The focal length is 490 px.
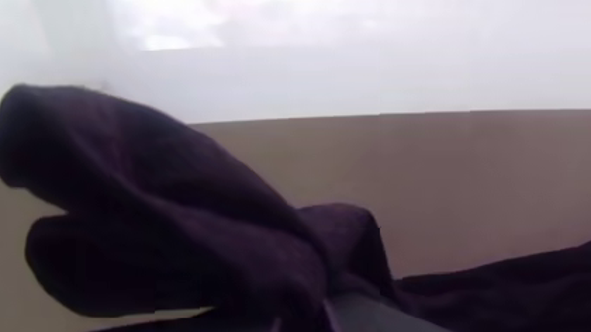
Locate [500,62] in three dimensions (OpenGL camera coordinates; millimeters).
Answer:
(318, 161, -697)

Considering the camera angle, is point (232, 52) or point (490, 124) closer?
point (490, 124)

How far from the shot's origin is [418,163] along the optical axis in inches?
14.31

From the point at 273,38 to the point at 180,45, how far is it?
117 mm

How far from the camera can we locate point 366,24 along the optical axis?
60.1 cm

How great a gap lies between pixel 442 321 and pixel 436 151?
0.456 feet

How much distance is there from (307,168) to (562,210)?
0.214m

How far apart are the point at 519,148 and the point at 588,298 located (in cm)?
14.3

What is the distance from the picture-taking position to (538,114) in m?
0.406

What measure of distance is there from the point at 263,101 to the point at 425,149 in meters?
0.364

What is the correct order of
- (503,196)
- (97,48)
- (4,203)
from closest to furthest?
(4,203) < (503,196) < (97,48)

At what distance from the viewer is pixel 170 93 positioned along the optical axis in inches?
25.60

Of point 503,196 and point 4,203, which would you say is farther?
point 503,196

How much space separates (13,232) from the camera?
0.983 feet

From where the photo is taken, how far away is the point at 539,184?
1.202 feet

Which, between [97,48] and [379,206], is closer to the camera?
[379,206]

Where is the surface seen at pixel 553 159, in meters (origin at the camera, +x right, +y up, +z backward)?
(0.225, 0.006, -0.382)

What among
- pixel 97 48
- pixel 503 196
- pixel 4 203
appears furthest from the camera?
pixel 97 48

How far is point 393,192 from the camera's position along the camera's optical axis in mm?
348

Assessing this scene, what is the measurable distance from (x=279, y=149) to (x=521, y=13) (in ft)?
1.540

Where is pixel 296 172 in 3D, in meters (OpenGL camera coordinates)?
(0.000, -0.005, -0.348)

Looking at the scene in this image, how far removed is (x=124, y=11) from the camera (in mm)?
524

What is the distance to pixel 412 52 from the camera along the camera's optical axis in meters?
0.654
